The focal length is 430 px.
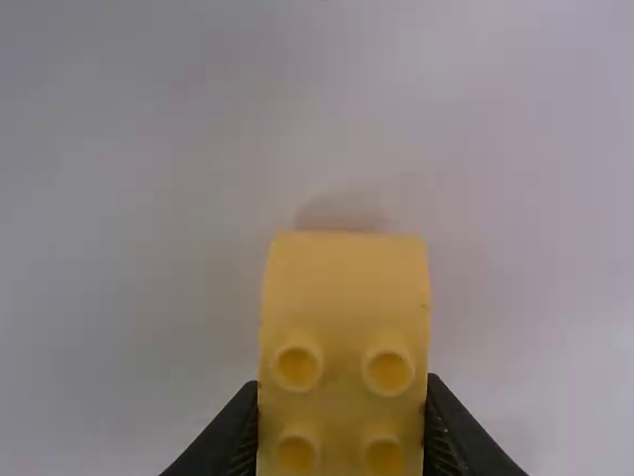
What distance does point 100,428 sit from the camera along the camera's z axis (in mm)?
110

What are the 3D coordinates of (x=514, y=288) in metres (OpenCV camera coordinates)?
(0.060, 0.015, 0.126)

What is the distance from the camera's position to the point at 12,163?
3.48 inches

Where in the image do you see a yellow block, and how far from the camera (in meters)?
(345, 296), 0.080 meters

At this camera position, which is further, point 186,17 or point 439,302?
point 439,302

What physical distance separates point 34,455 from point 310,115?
0.11 metres

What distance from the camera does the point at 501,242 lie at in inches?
4.73

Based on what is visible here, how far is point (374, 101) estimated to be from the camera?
0.10m

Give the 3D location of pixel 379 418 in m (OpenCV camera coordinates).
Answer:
(0.012, 0.034, 0.079)

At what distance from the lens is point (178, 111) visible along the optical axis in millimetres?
92

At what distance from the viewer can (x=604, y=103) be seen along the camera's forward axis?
0.11m

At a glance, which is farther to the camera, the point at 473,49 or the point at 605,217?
the point at 605,217

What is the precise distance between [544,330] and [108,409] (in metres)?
0.13

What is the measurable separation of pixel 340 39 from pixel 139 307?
0.252 feet

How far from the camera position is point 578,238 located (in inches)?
4.96

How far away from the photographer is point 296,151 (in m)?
0.10

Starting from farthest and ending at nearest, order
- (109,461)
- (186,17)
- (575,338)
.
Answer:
(575,338) → (109,461) → (186,17)

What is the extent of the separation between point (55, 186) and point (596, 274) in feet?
0.49
